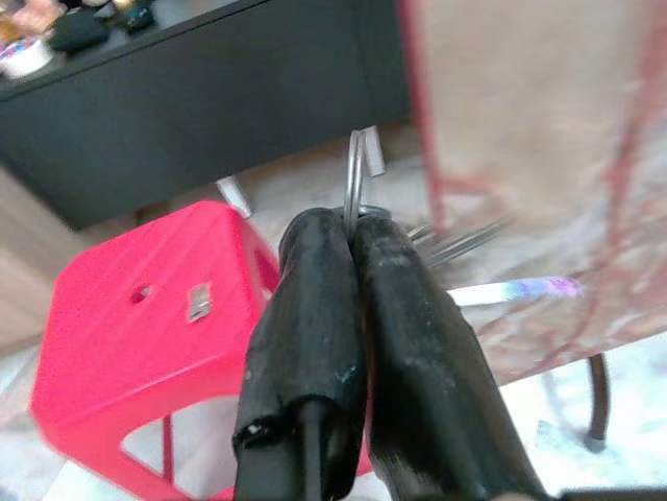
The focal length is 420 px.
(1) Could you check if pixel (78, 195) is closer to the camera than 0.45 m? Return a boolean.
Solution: false
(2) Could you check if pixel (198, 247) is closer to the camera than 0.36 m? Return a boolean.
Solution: false
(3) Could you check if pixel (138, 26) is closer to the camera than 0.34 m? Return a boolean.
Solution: false
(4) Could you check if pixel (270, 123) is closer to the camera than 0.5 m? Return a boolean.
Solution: false
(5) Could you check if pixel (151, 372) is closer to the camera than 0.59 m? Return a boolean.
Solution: true
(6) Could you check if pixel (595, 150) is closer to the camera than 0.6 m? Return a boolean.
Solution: true
